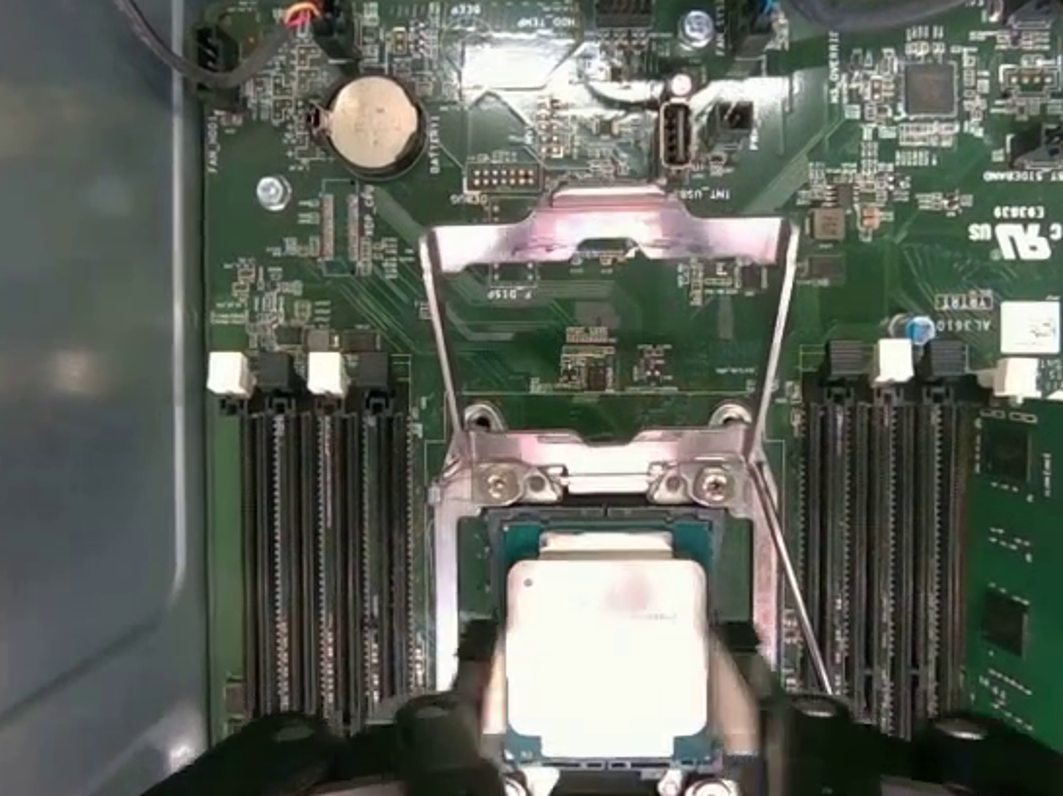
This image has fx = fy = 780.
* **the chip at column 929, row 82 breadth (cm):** 1
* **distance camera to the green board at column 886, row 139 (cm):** 17
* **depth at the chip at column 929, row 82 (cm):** 17
